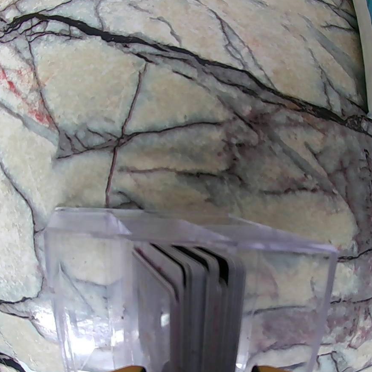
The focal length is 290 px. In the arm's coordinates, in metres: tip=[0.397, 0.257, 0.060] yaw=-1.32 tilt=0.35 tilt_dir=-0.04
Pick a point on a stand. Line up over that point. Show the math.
Stand: pixel (84, 284)
Going straight down, the gripper lands at: (209, 356)
Offset right in the image ~ -0.060 m
Offset up in the image ~ 0.005 m
Image right, in the arm's axes = (cos(yaw), sin(yaw)) = (cos(-1.32), sin(-1.32)) = (0.248, -0.969)
Image up, in the arm's axes = (-sin(yaw), cos(yaw)) = (0.969, 0.248)
Move = offset right * image right + offset up * image up = -0.060 * (0.248, -0.969) + 0.005 * (0.969, 0.248) = (-0.010, 0.059) m
Goal = tip + move = (0.397, 0.257) + (-0.010, 0.059) = (0.387, 0.316) m
Length of the move = sqrt((-0.010)**2 + 0.059**2) = 0.060 m
Lined up before the move (within 0.02 m)? 0.060 >= 0.02, so no
